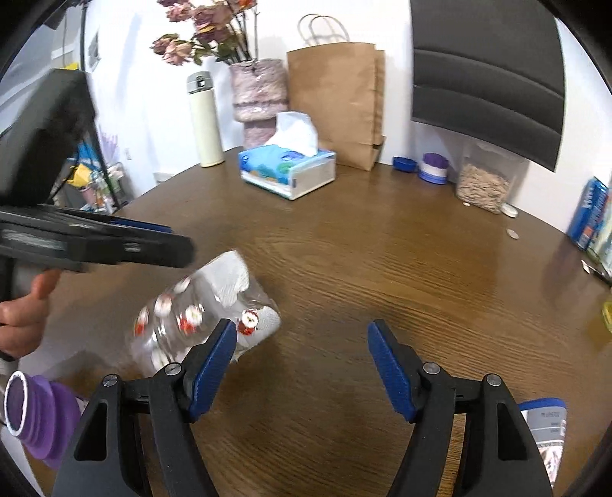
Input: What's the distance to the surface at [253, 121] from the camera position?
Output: Approximately 45.1cm.
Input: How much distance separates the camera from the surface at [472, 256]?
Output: Approximately 23.0cm.
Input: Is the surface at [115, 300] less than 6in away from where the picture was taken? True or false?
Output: False.
